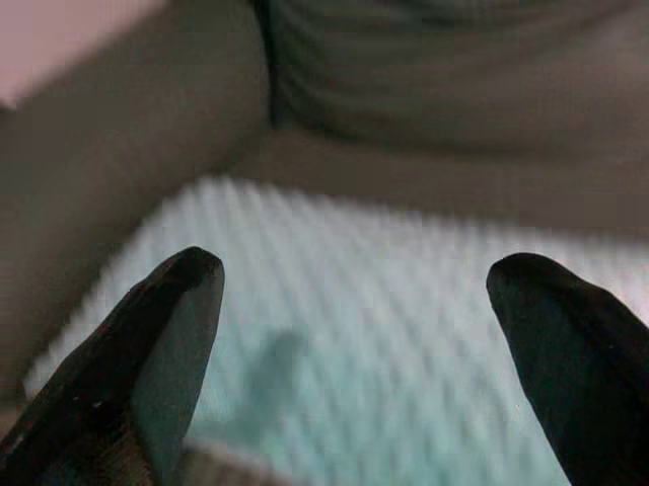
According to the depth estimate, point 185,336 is 77 mm from the camera.
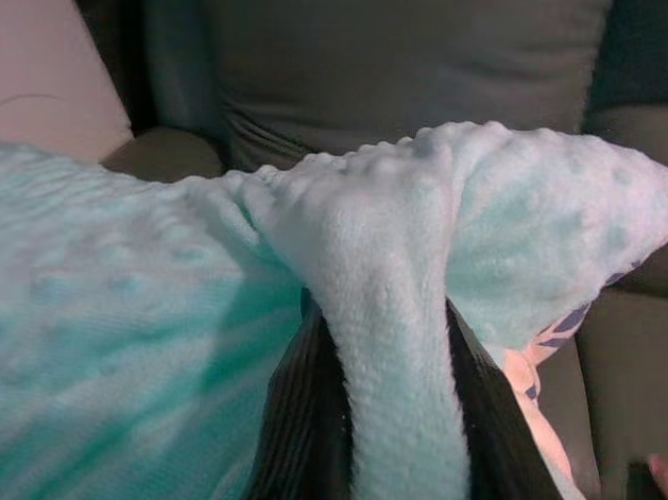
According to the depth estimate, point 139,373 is 98 mm from the camera.
